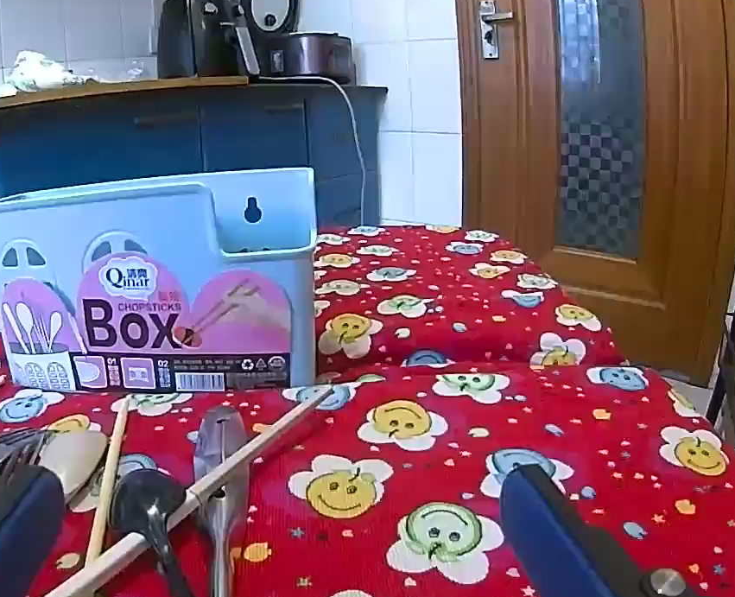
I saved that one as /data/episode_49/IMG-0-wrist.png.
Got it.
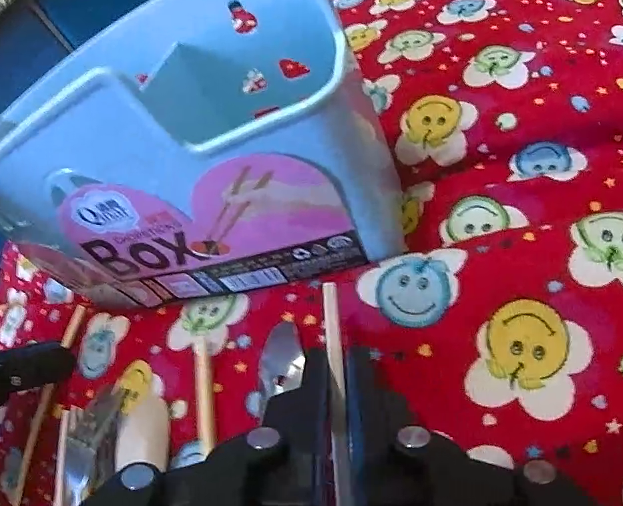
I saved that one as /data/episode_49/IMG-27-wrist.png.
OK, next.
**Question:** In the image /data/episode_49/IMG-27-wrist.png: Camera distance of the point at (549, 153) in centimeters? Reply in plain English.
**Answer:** The range from the camera to the point at (549, 153) is 15.6 cm.

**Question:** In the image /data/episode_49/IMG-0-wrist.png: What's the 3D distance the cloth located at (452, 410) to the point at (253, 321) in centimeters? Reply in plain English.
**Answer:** The 3D distance between the cloth located at (452, 410) and the point at (253, 321) comes to 10.7 cm.

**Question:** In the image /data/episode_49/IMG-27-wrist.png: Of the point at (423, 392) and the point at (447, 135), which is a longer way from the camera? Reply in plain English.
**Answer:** Out of the point at (423, 392) and the point at (447, 135), the one further from the camera is the point at (447, 135).

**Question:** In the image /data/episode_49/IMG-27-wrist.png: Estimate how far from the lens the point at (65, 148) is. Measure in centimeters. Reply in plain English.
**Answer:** From the lens, the point at (65, 148) is about 10.9 cm away.

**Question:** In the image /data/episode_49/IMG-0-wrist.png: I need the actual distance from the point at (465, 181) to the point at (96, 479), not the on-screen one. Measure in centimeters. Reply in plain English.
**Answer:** Straight-line distance, the point at (465, 181) to the point at (96, 479): 151.4 cm.

